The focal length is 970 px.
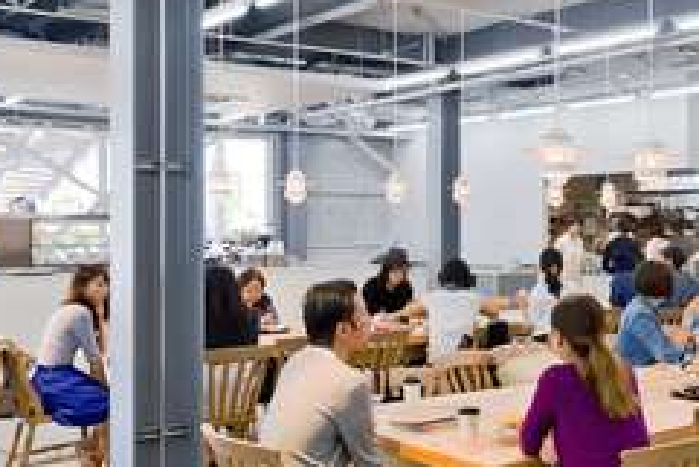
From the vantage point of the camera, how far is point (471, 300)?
6417 millimetres

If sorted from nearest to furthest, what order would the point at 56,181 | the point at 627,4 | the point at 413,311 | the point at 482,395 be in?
the point at 482,395
the point at 413,311
the point at 627,4
the point at 56,181

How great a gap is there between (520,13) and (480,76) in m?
1.10

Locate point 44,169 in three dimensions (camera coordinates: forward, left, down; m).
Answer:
(15.93, 4.44, -0.98)

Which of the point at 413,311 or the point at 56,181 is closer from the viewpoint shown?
the point at 413,311

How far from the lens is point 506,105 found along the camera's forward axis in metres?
14.1

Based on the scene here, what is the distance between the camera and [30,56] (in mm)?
9426

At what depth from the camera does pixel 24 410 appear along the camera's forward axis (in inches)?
217

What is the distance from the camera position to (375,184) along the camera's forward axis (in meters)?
18.2

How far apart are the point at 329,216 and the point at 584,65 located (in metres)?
7.12

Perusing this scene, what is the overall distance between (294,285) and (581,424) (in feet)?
23.7

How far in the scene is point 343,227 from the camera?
17.9 metres

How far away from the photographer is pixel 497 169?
581 inches

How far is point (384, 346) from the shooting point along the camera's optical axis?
19.8 feet

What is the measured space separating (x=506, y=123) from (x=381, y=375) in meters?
9.37

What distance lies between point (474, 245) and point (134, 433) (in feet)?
36.9

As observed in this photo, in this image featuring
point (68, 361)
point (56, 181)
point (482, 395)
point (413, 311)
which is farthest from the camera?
point (56, 181)

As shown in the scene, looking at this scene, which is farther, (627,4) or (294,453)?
(627,4)

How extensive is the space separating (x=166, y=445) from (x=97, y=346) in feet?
4.44

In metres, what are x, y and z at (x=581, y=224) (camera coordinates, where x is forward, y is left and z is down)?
(14.18, -3.46, -0.13)

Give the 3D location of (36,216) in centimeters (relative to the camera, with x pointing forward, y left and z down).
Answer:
(927, 265, -16)

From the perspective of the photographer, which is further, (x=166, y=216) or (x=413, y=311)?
(x=413, y=311)

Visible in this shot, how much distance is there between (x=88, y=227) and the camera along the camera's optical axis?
32.9 feet
